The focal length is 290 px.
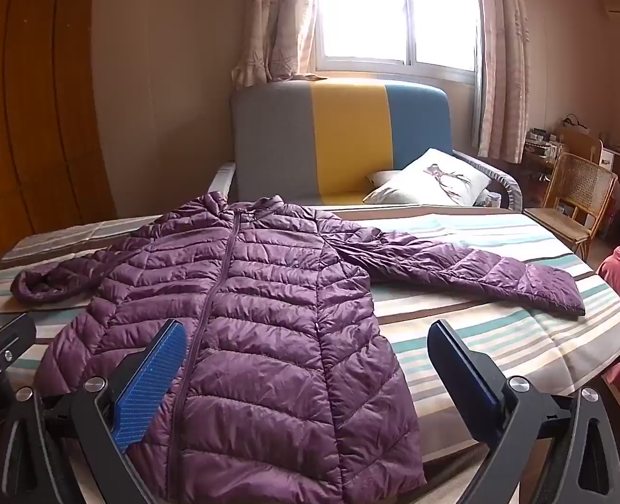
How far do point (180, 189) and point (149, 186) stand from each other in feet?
0.702

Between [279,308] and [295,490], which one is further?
[279,308]

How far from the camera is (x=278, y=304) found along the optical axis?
0.369 meters

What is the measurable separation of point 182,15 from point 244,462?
6.076 feet

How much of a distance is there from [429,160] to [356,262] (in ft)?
2.810

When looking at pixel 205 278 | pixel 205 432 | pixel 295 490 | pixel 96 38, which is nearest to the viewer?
pixel 295 490

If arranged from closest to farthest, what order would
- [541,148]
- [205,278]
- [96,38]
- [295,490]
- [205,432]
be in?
1. [295,490]
2. [205,432]
3. [205,278]
4. [96,38]
5. [541,148]

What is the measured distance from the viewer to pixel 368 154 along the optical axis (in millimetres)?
1329

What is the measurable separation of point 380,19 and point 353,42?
0.244 metres

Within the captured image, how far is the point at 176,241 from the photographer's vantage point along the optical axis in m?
0.522

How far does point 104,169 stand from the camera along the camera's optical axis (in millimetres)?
1496

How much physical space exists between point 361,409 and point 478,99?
1885 millimetres

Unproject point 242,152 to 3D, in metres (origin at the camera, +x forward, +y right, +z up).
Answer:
(1.259, -0.307, 0.449)

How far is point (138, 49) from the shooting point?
117.0cm

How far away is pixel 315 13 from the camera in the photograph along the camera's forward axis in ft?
3.800

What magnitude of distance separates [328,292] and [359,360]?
0.126 metres

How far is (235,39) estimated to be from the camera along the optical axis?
1.229 m

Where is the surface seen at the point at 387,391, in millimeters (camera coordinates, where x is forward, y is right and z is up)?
(257, 75, -136)

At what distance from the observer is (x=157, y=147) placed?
1.493m

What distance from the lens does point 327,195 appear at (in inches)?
52.77

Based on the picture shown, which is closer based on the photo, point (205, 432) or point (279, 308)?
point (205, 432)

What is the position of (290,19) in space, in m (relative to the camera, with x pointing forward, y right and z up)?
(1.091, -0.095, 1.116)

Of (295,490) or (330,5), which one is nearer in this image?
(295,490)
